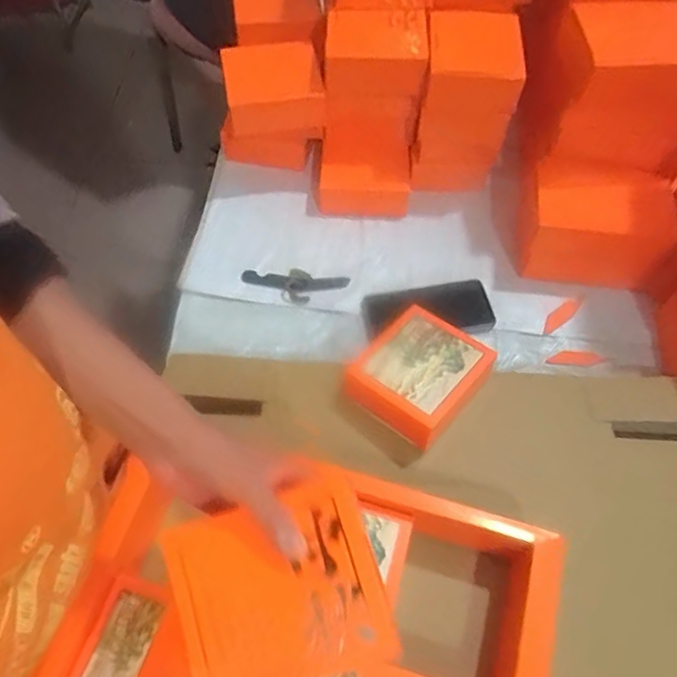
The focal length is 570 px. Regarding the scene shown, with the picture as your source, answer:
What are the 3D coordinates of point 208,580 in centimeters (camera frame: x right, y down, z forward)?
(-8.1, 15.1, 33.8)

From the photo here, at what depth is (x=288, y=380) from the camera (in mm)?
648

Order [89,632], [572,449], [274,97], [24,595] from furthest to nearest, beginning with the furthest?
[274,97] > [572,449] > [89,632] > [24,595]

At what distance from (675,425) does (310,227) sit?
0.527 metres

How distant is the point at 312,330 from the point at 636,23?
519mm

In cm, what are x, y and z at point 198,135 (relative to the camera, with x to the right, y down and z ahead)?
(-46.2, -65.9, 192.5)

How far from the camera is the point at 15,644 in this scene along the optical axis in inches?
11.58

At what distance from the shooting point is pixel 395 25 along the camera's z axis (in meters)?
0.775

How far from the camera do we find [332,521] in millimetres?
345

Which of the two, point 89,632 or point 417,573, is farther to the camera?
point 417,573

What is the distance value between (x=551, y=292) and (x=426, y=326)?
24.1cm

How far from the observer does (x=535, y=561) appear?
0.477 meters

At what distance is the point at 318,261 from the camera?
795mm

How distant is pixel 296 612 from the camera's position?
32.9 cm

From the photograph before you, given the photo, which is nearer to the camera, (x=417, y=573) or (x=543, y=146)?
(x=417, y=573)

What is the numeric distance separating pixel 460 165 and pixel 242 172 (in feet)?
1.107

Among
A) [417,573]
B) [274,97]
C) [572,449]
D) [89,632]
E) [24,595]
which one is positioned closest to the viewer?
[24,595]

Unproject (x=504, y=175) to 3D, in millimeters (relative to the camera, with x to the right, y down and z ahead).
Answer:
(258, -251, 911)

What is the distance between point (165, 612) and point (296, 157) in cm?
66.7

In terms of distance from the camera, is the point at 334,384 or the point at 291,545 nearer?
the point at 291,545

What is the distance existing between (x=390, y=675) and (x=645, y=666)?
0.666 ft

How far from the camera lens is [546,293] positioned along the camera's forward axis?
78.0cm

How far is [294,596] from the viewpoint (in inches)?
13.07
